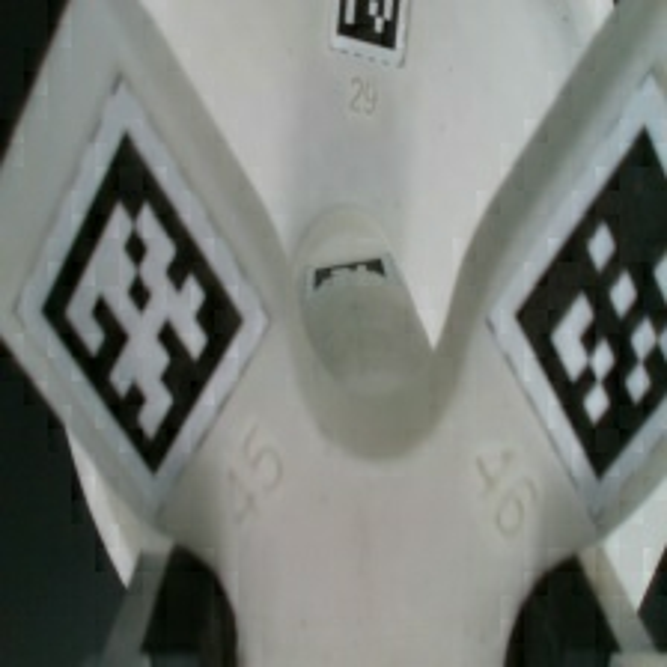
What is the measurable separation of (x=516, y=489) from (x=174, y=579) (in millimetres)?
51

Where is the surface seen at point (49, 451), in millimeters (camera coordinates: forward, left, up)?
(184, 113, -27)

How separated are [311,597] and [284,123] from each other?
115 mm

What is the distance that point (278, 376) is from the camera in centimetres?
6.4

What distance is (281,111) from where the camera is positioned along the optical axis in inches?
6.51

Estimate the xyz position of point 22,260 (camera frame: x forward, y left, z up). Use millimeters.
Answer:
(60, 40, 5)

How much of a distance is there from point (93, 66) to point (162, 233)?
0.013 meters

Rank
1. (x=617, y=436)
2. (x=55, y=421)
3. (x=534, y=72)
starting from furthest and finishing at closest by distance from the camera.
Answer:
(x=55, y=421)
(x=534, y=72)
(x=617, y=436)

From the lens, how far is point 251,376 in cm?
6.4

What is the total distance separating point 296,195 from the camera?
6.71 inches

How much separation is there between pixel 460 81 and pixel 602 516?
0.114 m

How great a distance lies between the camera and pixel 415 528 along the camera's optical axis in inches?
2.72

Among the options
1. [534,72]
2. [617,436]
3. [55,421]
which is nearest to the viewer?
[617,436]

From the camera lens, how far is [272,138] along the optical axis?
0.548 feet

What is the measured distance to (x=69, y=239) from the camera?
0.196ft

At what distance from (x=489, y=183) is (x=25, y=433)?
0.184 metres

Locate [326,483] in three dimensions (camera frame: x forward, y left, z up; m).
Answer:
(0.068, 0.002, -0.013)

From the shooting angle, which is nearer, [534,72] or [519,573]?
[519,573]

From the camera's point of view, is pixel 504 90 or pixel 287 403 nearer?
pixel 287 403

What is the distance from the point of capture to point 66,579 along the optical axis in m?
0.195

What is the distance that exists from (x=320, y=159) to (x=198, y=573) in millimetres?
112

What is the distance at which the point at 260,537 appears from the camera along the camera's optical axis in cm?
7.0

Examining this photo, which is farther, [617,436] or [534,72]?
[534,72]
